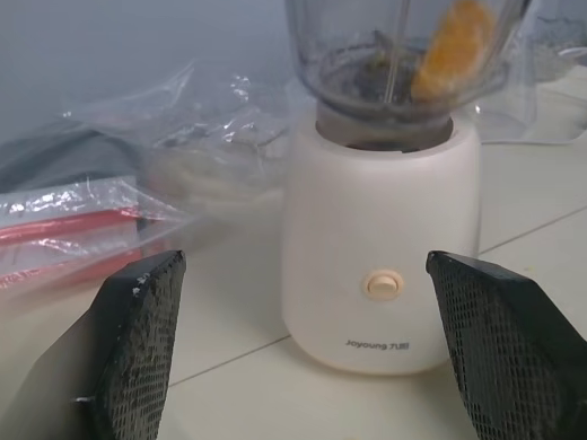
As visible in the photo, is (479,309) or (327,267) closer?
(479,309)

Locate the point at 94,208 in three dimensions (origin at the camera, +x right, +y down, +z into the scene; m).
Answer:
(-0.182, -0.011, 0.392)

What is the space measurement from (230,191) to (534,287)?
417 millimetres

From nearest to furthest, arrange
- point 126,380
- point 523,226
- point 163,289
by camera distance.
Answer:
point 126,380 → point 163,289 → point 523,226

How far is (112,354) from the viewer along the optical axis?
0.059m

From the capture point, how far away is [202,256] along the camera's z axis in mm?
418

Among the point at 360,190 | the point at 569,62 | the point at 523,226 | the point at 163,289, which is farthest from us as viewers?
the point at 569,62

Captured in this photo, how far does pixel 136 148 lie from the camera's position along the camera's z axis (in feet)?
1.567

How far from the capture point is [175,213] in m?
0.429

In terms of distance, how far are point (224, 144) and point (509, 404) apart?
17.28 inches

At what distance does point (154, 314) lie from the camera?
3.01 inches

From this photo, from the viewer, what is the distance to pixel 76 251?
0.375 m

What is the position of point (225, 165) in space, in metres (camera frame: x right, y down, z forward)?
(-0.073, -0.058, 0.465)

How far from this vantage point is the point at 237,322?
347mm

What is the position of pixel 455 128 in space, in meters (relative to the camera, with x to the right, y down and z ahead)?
(0.090, -0.052, 0.255)

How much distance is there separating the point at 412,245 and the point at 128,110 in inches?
15.03

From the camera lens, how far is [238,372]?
0.305m

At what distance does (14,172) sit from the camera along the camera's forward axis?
43.5 centimetres

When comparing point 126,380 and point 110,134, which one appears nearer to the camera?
point 126,380

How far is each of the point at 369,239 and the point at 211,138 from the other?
0.293 m

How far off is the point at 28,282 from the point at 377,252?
0.297 metres

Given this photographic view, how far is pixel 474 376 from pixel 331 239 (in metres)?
0.177

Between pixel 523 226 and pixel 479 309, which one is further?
pixel 523 226
